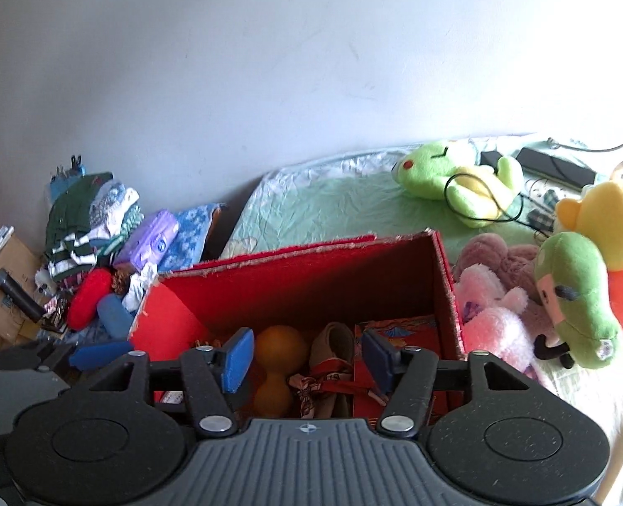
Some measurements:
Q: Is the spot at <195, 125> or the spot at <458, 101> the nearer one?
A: the spot at <458, 101>
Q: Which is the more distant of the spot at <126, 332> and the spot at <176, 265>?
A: the spot at <176, 265>
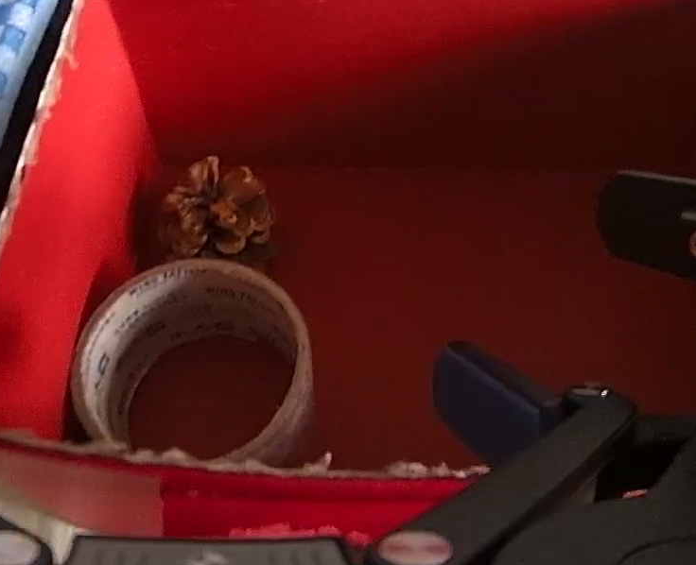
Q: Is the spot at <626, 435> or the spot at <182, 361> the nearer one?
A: the spot at <626, 435>
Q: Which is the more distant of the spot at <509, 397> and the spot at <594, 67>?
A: the spot at <594, 67>
